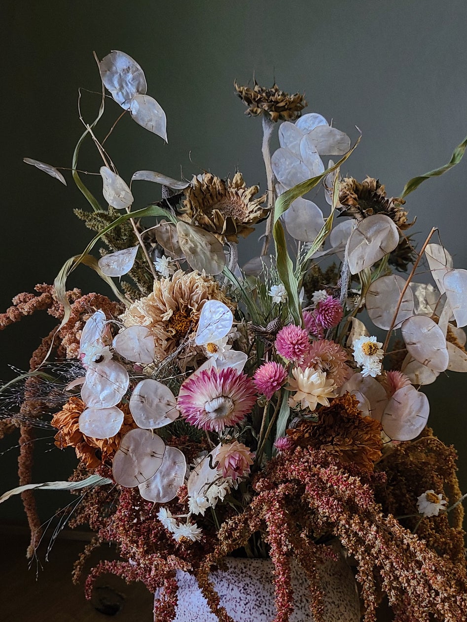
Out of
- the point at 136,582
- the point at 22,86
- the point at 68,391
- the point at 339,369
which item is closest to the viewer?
the point at 339,369

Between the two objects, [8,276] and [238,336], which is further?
[8,276]

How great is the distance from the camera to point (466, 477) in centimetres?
120

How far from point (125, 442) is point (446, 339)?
0.40 meters

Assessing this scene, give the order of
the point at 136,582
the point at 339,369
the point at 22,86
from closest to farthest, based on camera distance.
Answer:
1. the point at 339,369
2. the point at 136,582
3. the point at 22,86

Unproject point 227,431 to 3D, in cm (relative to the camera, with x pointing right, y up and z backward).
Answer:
(-1, -13, -71)

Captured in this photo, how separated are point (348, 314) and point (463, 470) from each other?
1.85ft

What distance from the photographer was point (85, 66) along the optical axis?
4.56 ft

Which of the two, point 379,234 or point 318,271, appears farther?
point 318,271

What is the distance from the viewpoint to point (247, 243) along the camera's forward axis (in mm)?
1316

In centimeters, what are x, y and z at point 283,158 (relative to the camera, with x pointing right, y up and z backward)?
(5, 17, -75)

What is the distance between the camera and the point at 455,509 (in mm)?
886

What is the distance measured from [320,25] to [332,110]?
156 millimetres

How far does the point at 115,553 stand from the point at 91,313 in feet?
2.28

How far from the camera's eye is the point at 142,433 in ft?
2.21

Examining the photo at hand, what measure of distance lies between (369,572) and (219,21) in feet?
3.54

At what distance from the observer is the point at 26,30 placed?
1.42 m

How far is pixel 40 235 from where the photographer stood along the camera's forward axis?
1.41 m

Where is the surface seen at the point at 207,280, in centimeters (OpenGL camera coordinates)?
(-3, 3, -71)

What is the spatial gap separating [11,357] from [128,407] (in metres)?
0.79

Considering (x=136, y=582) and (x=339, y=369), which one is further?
(x=136, y=582)

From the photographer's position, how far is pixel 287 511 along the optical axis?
642mm

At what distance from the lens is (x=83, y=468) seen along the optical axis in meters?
0.81
